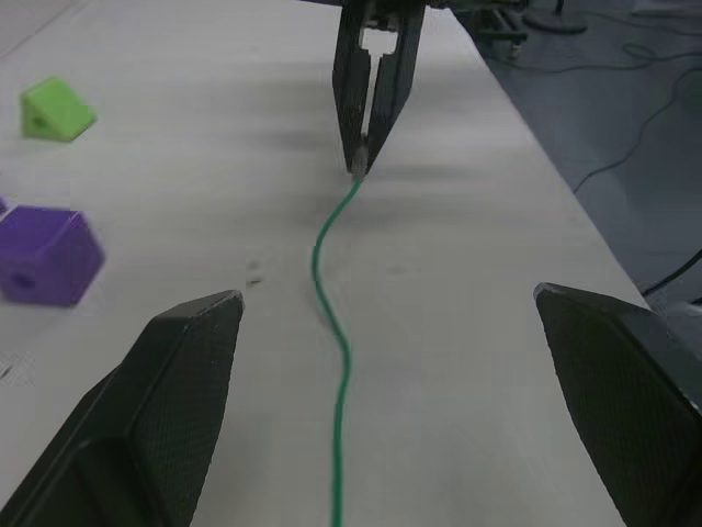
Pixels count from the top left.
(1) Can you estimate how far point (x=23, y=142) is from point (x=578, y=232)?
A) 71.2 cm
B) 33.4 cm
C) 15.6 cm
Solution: B
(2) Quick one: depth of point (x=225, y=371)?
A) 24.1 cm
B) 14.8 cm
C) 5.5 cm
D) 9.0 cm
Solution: D
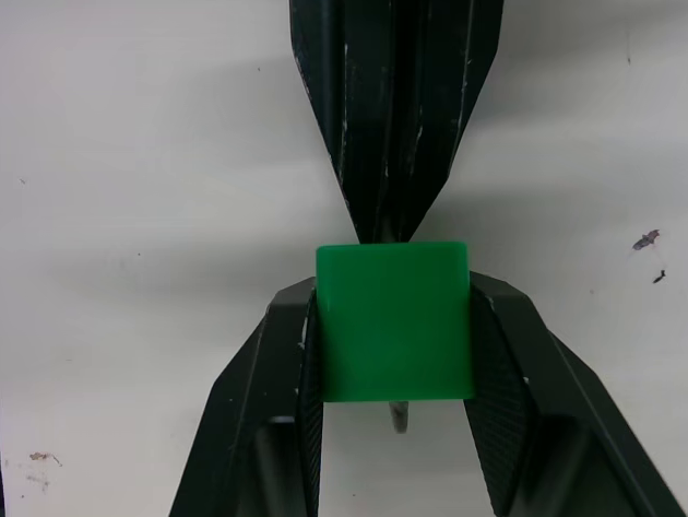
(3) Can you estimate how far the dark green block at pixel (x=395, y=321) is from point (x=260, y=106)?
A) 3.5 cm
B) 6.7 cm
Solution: B
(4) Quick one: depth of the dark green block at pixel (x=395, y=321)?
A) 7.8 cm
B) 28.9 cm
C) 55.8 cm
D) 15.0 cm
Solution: A
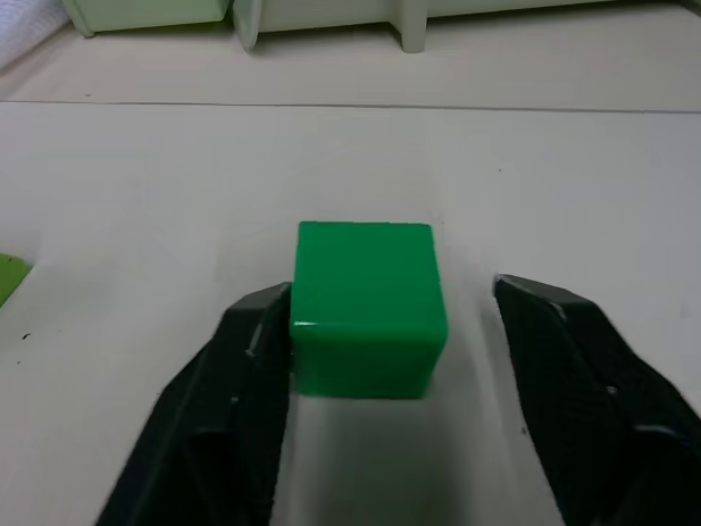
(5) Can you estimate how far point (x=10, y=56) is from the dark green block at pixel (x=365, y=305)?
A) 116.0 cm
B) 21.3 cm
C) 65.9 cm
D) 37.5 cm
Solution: B
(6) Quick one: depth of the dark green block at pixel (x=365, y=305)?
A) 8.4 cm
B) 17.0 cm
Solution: A
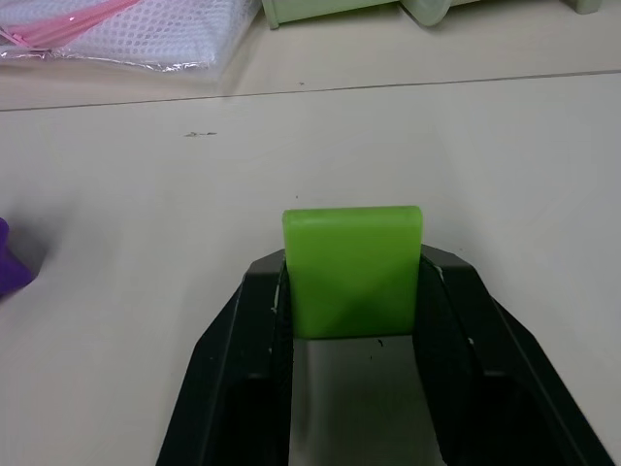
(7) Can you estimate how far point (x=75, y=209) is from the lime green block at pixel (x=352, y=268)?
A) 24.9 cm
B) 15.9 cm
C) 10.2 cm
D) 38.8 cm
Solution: C
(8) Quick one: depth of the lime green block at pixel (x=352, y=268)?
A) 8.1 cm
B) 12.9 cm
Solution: A
